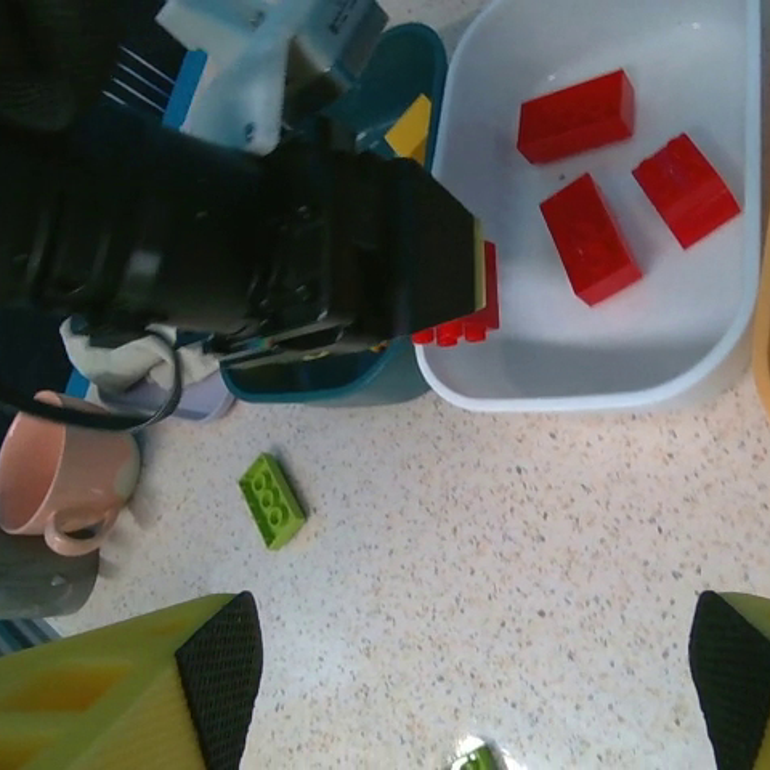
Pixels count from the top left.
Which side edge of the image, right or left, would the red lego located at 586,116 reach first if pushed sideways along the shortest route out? Right
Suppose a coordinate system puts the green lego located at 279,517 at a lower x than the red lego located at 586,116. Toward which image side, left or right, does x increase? Right
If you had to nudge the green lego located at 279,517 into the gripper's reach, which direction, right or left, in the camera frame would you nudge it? Right
